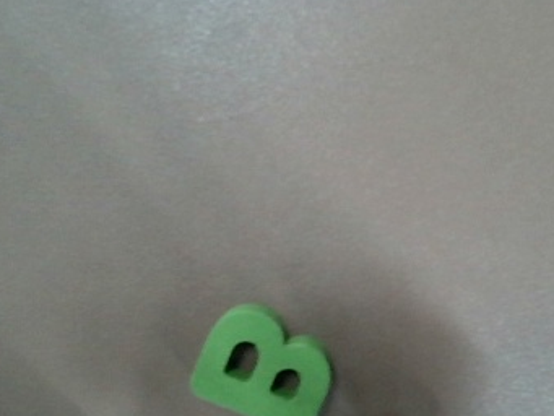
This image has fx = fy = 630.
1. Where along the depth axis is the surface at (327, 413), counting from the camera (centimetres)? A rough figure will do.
Roughly 15 centimeters.
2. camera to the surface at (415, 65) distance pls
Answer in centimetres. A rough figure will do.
Its depth is about 15 centimeters.
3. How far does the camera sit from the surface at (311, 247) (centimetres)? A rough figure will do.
Approximately 15 centimeters.
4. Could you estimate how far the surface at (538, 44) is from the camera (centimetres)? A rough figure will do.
The camera is 15 centimeters from the surface at (538, 44).
